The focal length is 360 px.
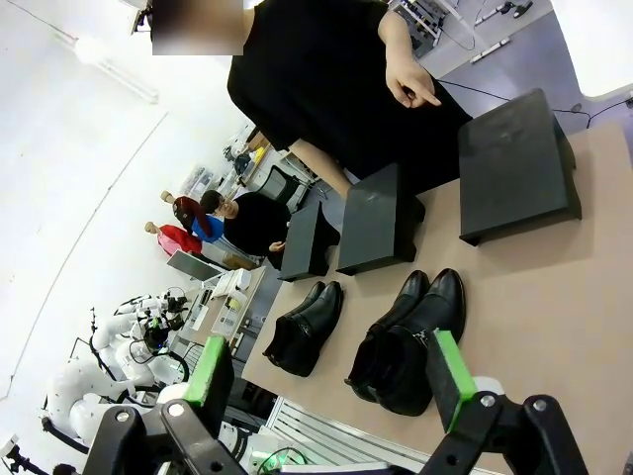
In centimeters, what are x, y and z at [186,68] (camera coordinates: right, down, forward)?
(-192.9, -257.9, 458.4)

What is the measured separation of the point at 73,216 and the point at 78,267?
31.16 inches

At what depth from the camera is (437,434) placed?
1.570 ft

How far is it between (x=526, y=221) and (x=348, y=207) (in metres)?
0.54

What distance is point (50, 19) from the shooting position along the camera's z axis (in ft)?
12.20

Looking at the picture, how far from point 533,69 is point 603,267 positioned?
2.31 meters

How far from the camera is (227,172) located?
6.02 meters

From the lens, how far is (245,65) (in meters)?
0.86

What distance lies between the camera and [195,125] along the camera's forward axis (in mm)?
5638

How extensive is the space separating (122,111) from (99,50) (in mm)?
1155

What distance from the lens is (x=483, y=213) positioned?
572 millimetres

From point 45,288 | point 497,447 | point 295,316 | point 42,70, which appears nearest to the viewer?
point 497,447

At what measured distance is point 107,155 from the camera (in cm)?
495.0

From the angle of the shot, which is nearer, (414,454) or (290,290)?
(414,454)

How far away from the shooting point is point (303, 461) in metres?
0.88

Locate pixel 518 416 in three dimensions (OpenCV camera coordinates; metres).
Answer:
(0.066, 0.056, 0.095)

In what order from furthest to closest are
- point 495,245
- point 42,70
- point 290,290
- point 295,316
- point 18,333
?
point 42,70
point 18,333
point 290,290
point 295,316
point 495,245

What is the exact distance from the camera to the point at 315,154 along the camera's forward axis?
101.0 centimetres

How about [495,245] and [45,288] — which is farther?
[45,288]

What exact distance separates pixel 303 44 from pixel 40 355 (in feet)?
16.49

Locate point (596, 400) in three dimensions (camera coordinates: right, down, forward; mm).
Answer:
(336, 187, 305)

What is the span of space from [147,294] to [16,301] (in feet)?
6.66

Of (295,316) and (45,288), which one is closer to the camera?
(295,316)
